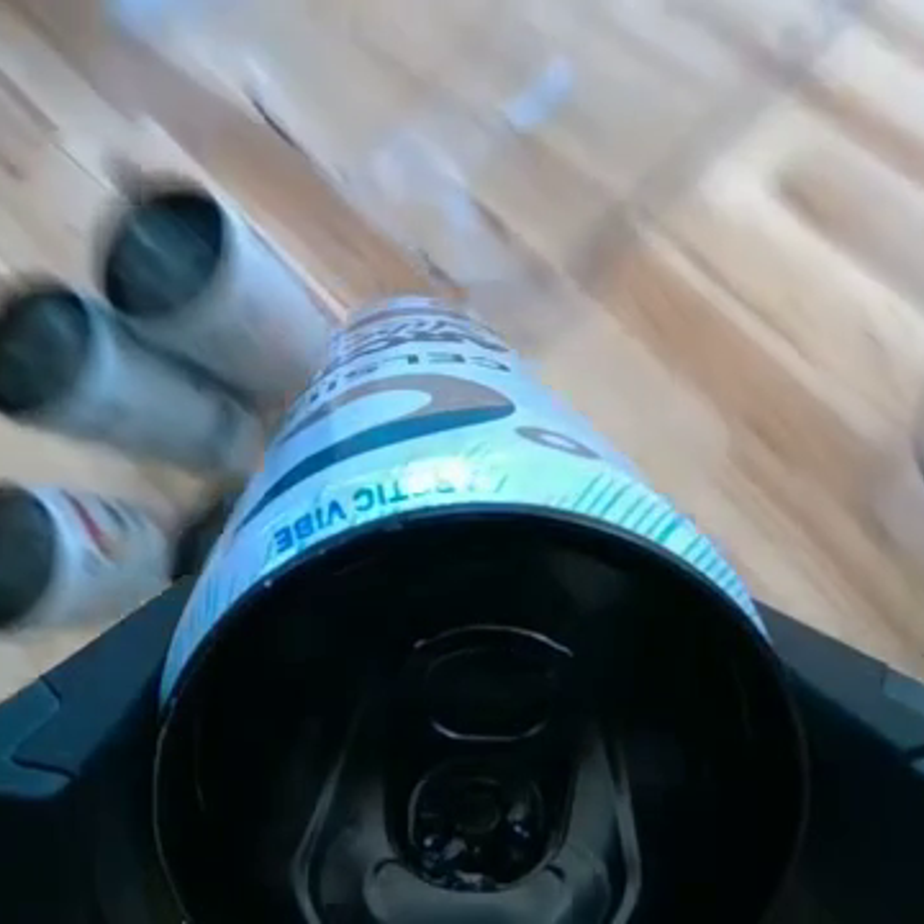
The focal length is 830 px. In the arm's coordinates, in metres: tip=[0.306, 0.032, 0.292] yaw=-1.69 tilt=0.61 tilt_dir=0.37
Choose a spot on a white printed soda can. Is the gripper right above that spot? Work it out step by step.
White printed soda can: pixel (481, 735)
Spot straight below the gripper: (441, 602)
Gap right in the image ≈ 0.010 m
Gap up in the image ≈ -0.011 m
Image right, in the arm's axes = (cos(yaw), sin(yaw)) = (cos(-1.69), sin(-1.69)) = (-0.119, -0.993)
Image up, in the arm's axes = (-sin(yaw), cos(yaw)) = (0.993, -0.119)
Move = gap right × image right + gap up × image up = 0.010 × (-0.119, -0.993) + (-0.011) × (0.993, -0.119) = (-0.012, -0.009) m
Target = tip + move = (0.306, 0.032) + (-0.012, -0.009) = (0.294, 0.023) m
Length of the move = √((-0.012)² + (-0.009)²) = 0.015 m
Lined up (within 0.02 m)? 0.015 < 0.02, so yes
